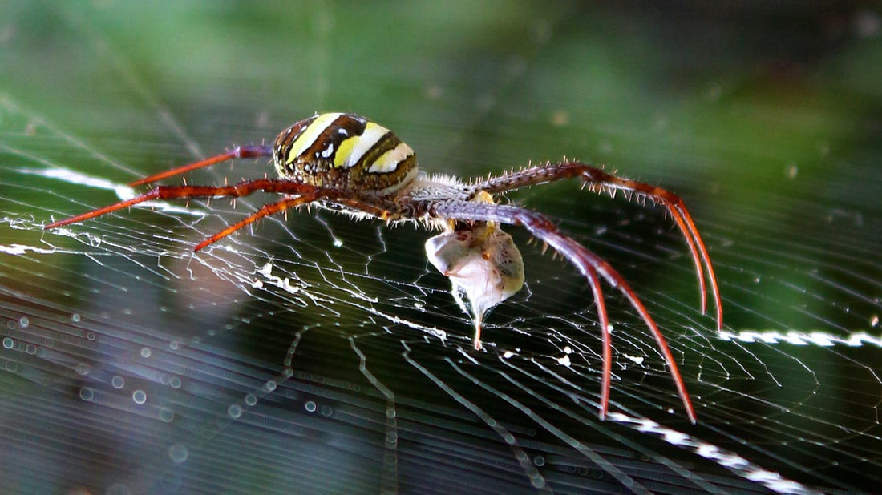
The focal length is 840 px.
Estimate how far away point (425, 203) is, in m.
0.063
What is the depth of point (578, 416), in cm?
5.9
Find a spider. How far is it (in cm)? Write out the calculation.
Location: (430, 203)
Endpoints: (50, 223), (716, 282)
Span in the image = √((716 − 50)² + (282 − 223)²) = 669 px
Physical span ≈ 5.0 cm
Distance from the camera = focal length × physical span ÷ span in the image = 840 × 5.0 ÷ 669 = 6.3 cm
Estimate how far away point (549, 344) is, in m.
0.057
